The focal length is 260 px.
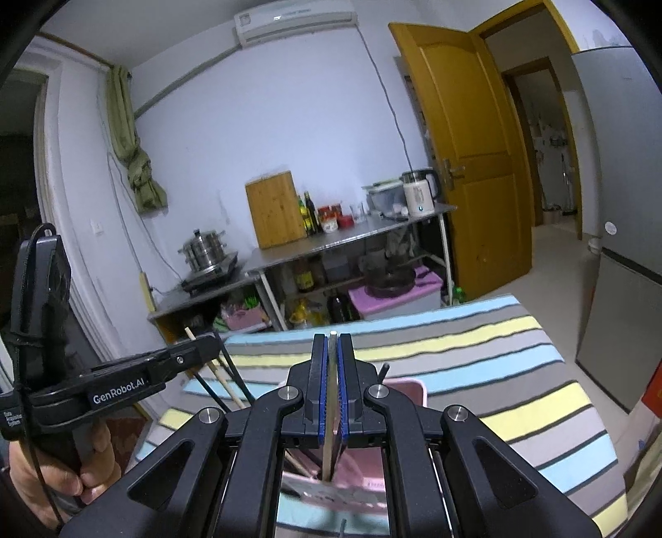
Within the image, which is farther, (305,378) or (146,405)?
(146,405)

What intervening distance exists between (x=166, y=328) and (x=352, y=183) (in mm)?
1482

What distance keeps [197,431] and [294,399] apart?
33mm

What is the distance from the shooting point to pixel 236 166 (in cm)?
145.7

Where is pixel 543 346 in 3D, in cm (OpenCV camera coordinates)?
(35.3, 11.3, 29.9)

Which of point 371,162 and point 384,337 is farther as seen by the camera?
point 371,162

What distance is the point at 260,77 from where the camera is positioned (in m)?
1.262

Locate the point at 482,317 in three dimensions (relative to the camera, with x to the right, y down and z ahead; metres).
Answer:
(0.310, 0.080, 0.449)

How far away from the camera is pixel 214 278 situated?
4.017 ft

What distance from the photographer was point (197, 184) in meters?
1.450

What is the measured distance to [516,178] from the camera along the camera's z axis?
1.352 meters

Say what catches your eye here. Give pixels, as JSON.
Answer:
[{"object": "pink container", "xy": [407, 387]}, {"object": "chopsticks", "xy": [225, 383]}, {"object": "grey-tipped chopstick", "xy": [331, 414]}]

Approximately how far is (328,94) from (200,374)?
5.535 feet

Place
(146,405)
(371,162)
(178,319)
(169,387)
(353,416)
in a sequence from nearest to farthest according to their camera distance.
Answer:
(353,416)
(146,405)
(169,387)
(178,319)
(371,162)

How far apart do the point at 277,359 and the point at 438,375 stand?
334 millimetres

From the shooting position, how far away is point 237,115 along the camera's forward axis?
1340 mm

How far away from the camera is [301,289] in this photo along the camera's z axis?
161.5cm

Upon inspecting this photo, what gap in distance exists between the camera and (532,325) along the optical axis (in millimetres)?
360
